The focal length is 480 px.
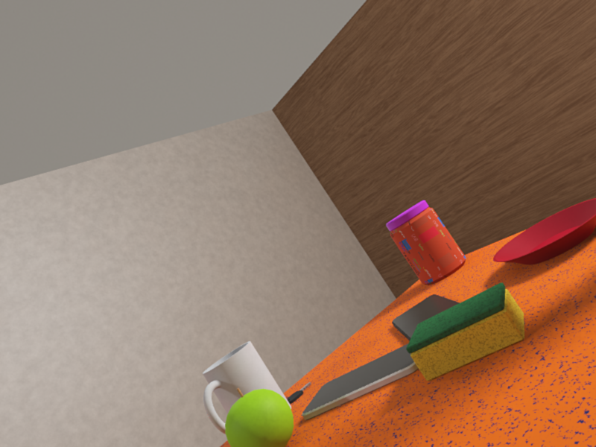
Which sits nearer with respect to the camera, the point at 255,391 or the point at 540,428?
the point at 540,428

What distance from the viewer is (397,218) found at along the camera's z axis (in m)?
0.796

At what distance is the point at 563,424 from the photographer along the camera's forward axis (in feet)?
0.844

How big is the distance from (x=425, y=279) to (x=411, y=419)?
44.7 centimetres

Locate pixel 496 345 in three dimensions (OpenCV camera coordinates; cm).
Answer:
(16.3, 10.0, 39.2)

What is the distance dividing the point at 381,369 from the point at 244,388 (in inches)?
7.00

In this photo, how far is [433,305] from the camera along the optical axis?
626 mm

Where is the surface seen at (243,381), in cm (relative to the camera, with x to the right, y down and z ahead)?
(-6.7, 19.3, 58.6)

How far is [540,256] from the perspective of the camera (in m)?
0.536

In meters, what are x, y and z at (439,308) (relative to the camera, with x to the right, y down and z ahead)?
(0.177, 0.106, 0.599)

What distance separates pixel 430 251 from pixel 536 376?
0.467 m

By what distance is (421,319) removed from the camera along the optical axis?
1.973 ft

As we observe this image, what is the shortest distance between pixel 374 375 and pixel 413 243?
0.332m

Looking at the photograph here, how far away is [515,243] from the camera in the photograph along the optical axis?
0.630 meters

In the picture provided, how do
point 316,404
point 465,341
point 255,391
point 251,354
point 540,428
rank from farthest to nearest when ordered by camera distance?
point 251,354, point 316,404, point 255,391, point 465,341, point 540,428

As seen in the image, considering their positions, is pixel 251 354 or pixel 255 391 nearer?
pixel 255 391

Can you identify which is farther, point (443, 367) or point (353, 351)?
point (353, 351)

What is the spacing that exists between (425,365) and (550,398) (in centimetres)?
14.1

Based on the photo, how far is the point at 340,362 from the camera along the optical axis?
68.5 centimetres

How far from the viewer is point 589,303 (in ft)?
1.229

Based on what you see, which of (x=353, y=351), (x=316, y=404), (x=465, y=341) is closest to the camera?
(x=465, y=341)

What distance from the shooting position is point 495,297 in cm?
40.7

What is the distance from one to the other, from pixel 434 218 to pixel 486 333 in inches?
16.50
